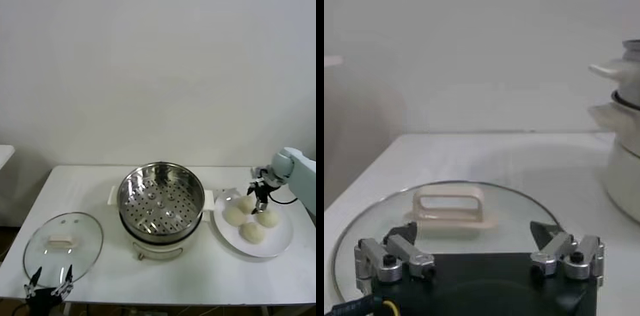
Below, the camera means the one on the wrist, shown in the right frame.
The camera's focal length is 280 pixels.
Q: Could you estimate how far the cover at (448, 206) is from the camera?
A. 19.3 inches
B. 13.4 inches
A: B.
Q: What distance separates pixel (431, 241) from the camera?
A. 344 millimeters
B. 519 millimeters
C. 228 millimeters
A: A.
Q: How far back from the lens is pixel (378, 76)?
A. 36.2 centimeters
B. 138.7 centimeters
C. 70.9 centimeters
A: C.
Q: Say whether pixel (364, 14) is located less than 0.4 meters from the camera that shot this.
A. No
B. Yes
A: A.
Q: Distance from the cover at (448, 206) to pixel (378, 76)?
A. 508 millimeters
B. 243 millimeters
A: A.
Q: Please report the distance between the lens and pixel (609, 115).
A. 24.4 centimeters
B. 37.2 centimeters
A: B.
